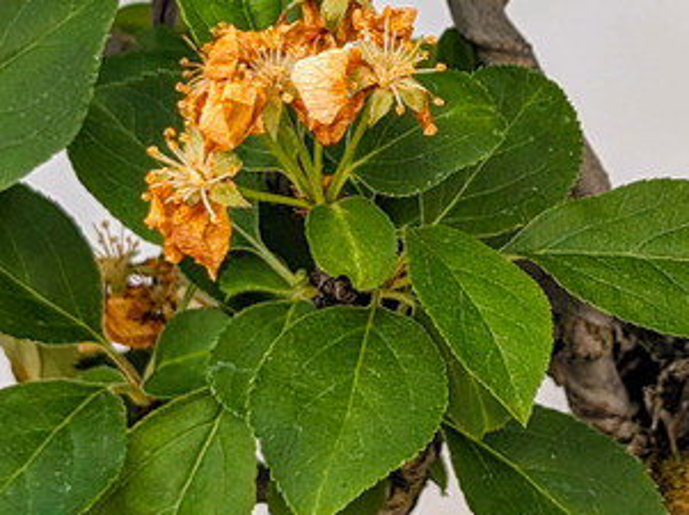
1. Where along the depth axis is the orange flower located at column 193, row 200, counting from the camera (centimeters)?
32.7 cm
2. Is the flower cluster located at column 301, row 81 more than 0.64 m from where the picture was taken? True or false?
false
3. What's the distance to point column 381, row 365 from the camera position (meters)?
0.325 m
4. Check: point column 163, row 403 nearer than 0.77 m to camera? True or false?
true
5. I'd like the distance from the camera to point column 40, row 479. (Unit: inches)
13.5 in
